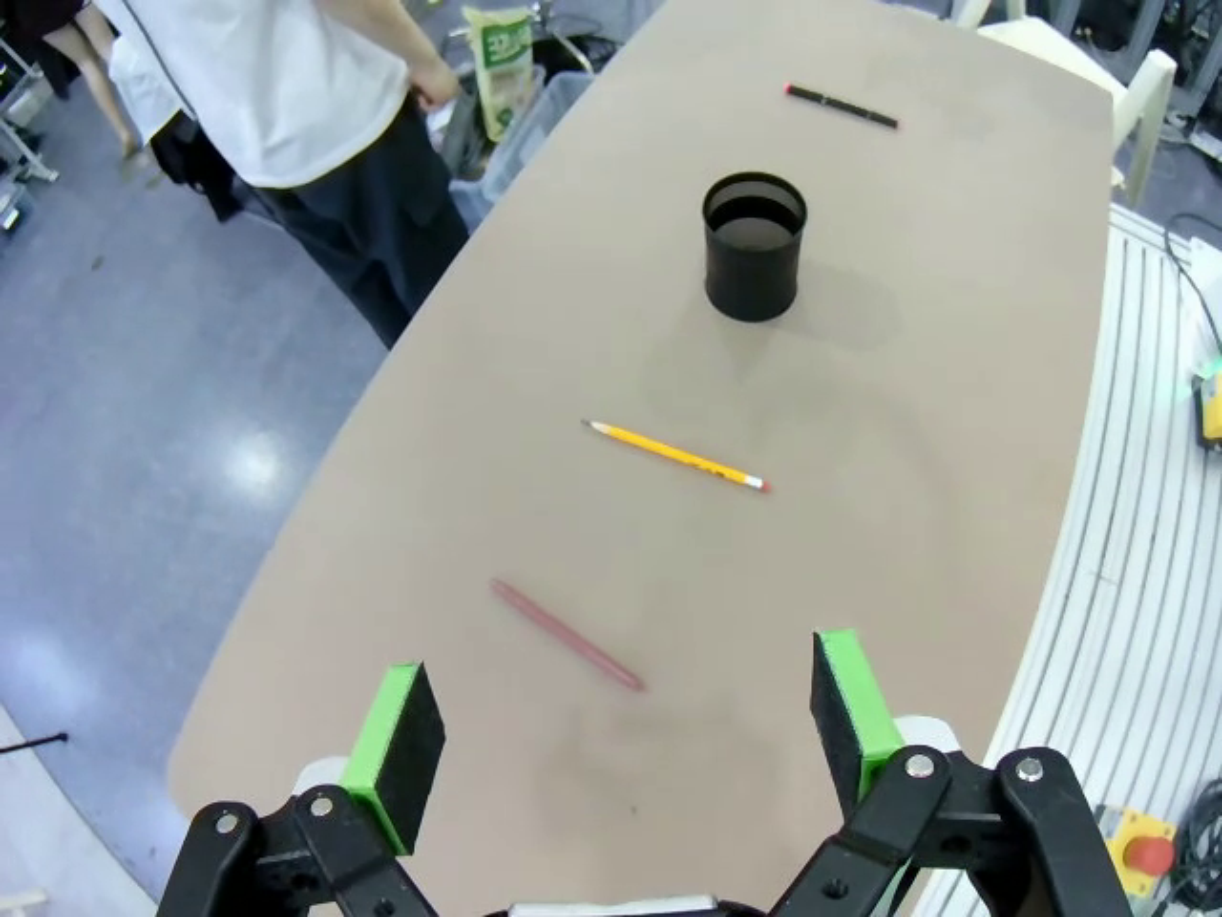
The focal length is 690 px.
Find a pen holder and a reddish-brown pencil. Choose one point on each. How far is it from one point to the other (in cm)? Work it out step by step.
Pen holder: pixel (753, 211), depth ≈ 53.8 cm
Reddish-brown pencil: pixel (548, 621), depth ≈ 51.4 cm
Difference in the image plane ≈ 36.7 cm
Depth difference = 53.8 − 51.4 = 2.4 cm
Distance = √(difference in the image plane² + depth difference²) = √(36.7² + 2.4²) = 36.8 cm
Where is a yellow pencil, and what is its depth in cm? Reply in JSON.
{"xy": [621, 434], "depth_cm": 56.0}
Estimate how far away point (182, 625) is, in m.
1.600
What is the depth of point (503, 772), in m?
0.480
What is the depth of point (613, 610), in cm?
51.3
